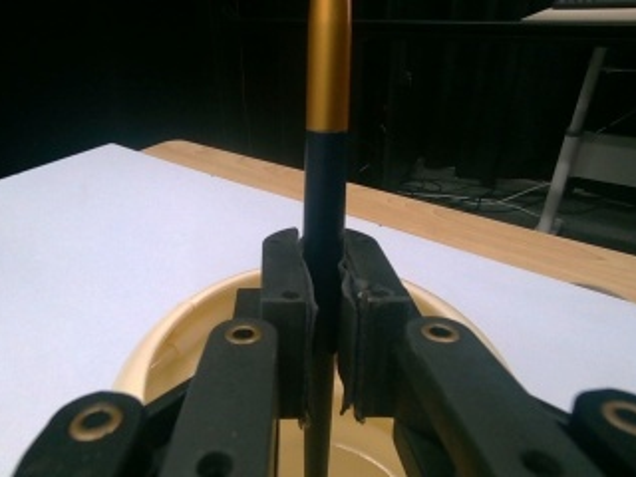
between point (144, 114) and the single slim pen near (326, 199) which is further from camera The farther one is point (144, 114).
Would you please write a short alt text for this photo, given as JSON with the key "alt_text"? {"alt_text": "A black robotic gripper holds a slim dark and gold stick-like object upright over a cream-coloured round container on a white-covered table."}
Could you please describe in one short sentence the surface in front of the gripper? It is a wood-edged table with a white covering on top.
Estimate depth: point (511, 52). Approximately 175.8 centimetres.
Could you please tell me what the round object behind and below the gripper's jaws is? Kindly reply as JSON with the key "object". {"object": "a cream-coloured round container, like a bowl"}
